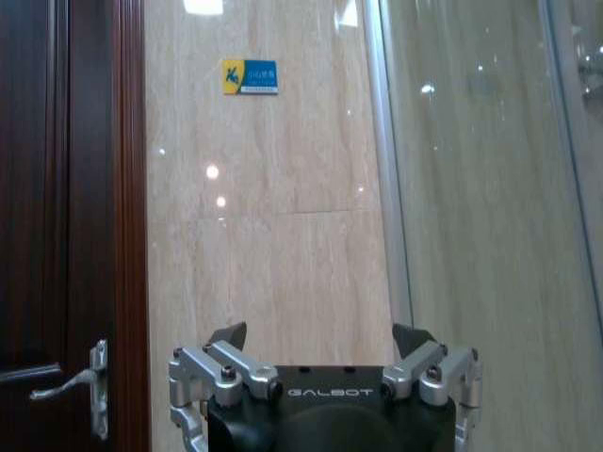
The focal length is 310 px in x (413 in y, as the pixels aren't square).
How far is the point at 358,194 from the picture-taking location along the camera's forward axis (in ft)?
2.251

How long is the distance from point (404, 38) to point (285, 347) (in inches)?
22.48

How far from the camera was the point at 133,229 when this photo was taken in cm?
57.1

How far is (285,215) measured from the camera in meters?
0.649

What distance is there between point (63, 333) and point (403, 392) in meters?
0.740

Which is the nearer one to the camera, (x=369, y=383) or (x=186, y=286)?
(x=369, y=383)

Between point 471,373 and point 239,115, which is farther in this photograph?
point 239,115

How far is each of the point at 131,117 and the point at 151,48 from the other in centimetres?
12.3

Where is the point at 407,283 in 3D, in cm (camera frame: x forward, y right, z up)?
(64.6, 21.7, -8.6)

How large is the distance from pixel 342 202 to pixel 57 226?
2.004 feet

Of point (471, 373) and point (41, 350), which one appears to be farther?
point (41, 350)

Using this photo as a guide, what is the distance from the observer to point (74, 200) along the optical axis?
657mm

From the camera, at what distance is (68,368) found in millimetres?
620

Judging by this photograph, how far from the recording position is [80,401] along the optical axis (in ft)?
2.019

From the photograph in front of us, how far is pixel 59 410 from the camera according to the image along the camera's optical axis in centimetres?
60.8

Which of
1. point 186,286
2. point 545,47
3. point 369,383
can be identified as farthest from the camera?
point 186,286

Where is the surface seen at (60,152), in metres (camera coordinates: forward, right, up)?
(0.661, -0.531, 0.126)

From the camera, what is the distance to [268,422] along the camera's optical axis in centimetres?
11.8

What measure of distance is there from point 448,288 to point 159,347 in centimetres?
60.2

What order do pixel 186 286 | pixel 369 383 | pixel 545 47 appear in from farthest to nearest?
pixel 186 286
pixel 545 47
pixel 369 383

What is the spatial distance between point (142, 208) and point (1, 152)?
0.345 m

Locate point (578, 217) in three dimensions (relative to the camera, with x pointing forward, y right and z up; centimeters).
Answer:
(33.0, 29.6, 1.0)

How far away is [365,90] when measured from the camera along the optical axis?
0.720 meters
